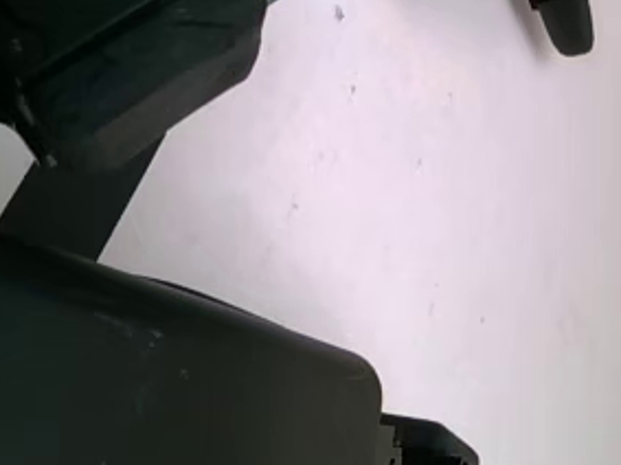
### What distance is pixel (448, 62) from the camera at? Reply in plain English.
The camera is separated from pixel (448, 62) by 32.5 cm.

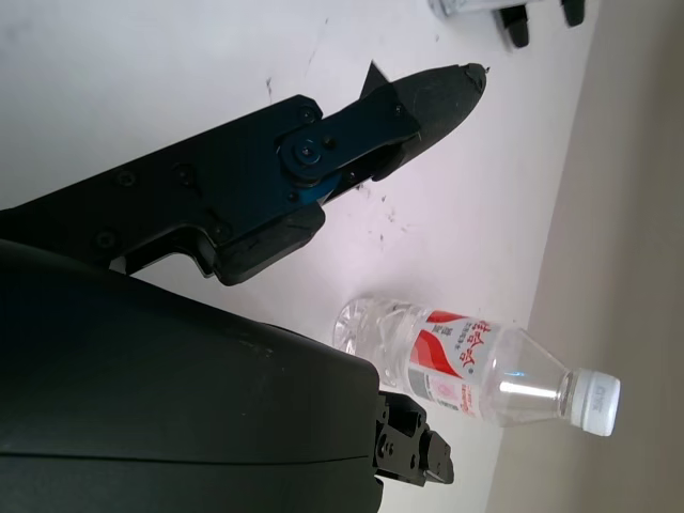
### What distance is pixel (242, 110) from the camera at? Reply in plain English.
The camera is separated from pixel (242, 110) by 21.5 cm.

